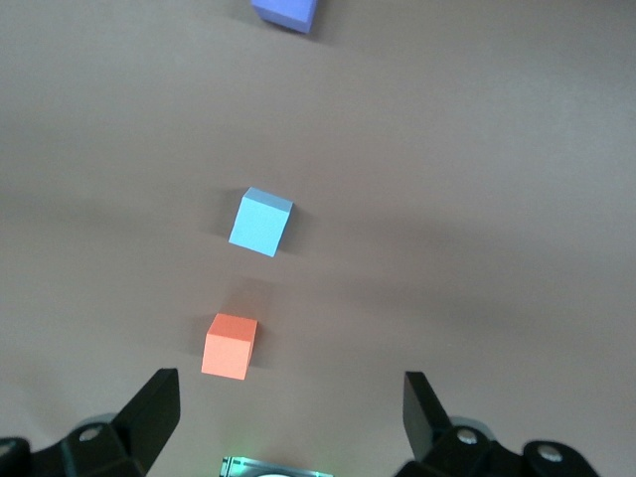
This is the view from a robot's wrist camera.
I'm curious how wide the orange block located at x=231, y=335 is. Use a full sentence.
Width-wise, the orange block located at x=231, y=335 comes in at 6.3 cm.
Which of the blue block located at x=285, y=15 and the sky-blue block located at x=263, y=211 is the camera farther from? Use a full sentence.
Comparing the sky-blue block located at x=263, y=211 and the blue block located at x=285, y=15, the more distant object is the sky-blue block.
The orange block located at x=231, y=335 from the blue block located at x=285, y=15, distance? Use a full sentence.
The direct distance between the orange block located at x=231, y=335 and the blue block located at x=285, y=15 works out to 39.5 cm.
